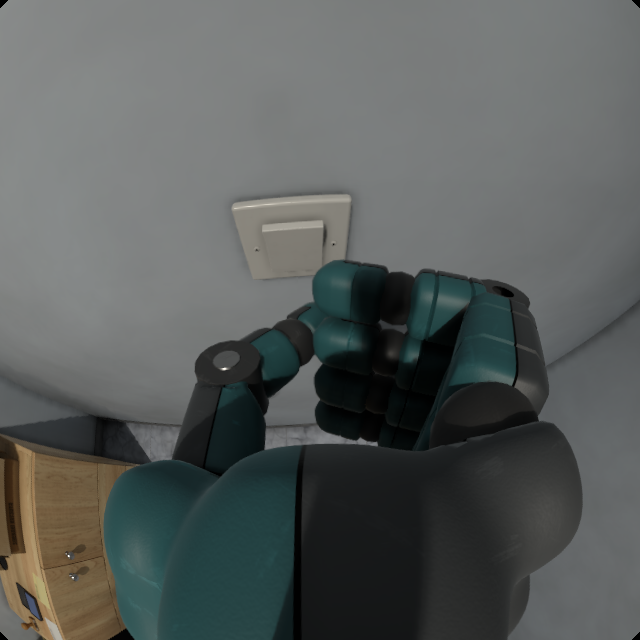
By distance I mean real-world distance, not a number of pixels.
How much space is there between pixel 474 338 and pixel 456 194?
0.557 ft

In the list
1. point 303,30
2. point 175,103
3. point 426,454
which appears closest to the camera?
point 426,454

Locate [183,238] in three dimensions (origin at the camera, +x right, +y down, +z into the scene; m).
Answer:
(-0.114, -0.068, 0.198)

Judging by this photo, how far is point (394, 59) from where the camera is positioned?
0.093 meters

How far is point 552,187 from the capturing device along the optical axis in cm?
15.8

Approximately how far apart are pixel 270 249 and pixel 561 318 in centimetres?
61.1

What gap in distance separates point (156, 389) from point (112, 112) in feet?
2.162

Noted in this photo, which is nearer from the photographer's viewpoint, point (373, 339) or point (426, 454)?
point (426, 454)

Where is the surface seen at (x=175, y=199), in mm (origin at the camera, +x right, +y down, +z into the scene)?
(-105, -88, 163)

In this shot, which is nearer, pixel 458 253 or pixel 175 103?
pixel 175 103

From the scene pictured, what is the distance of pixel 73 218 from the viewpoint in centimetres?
14.9

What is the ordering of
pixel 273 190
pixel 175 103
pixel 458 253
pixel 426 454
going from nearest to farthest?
pixel 426 454
pixel 175 103
pixel 273 190
pixel 458 253

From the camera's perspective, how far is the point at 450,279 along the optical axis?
9.5cm

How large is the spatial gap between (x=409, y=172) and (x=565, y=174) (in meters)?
0.159

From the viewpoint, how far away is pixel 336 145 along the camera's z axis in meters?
0.144

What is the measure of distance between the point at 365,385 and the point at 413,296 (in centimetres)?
5.5

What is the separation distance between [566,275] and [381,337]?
0.388 metres

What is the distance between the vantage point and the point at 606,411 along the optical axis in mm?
512

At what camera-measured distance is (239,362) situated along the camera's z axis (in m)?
0.115

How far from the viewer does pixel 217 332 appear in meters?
0.347

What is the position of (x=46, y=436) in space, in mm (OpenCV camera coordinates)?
(-1356, 578, 744)

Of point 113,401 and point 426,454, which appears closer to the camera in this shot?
point 426,454

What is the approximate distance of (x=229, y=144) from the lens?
135 mm
